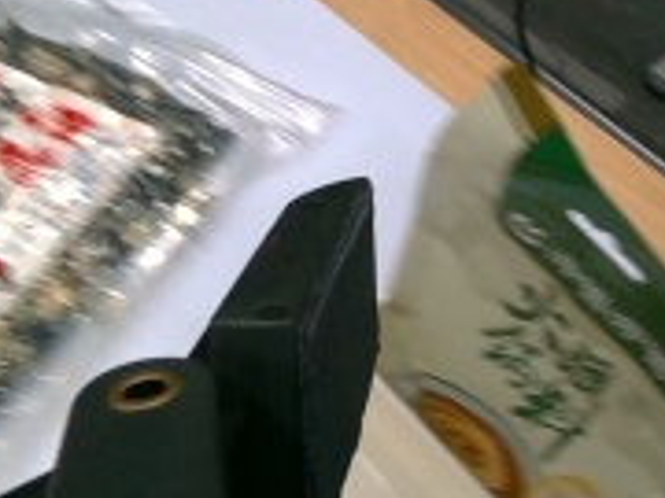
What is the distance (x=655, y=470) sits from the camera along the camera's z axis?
22.8 centimetres

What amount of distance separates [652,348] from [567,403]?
0.05m

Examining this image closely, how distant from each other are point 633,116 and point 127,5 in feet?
3.79

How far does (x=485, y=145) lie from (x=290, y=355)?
0.527 feet

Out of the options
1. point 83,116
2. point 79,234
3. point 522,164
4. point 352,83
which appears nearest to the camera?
point 522,164

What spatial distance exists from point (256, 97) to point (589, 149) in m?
0.19

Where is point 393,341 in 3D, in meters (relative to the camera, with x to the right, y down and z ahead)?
(0.023, 0.034, 0.299)

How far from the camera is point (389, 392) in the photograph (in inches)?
10.90

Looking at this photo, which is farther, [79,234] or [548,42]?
[548,42]

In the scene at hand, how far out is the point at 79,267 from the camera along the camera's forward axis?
353mm

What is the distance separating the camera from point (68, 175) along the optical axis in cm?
37.5

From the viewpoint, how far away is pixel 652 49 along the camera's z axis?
4.911ft

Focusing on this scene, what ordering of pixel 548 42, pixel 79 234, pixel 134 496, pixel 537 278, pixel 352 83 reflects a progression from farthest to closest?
pixel 548 42 > pixel 352 83 > pixel 79 234 > pixel 537 278 > pixel 134 496

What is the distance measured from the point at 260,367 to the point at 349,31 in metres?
0.41

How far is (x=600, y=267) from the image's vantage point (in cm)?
20.5

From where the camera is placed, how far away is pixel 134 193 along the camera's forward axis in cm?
37.4

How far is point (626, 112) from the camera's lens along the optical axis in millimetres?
1394

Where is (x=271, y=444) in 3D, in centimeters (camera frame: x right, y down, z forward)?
(-0.5, 1.7, 7.4)

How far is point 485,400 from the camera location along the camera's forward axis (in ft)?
0.89

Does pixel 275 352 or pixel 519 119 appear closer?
pixel 275 352

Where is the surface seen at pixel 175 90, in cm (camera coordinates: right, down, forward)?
(-7.5, -7.8, 41.0)

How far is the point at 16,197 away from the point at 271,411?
321mm

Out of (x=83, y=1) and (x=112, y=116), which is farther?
(x=83, y=1)
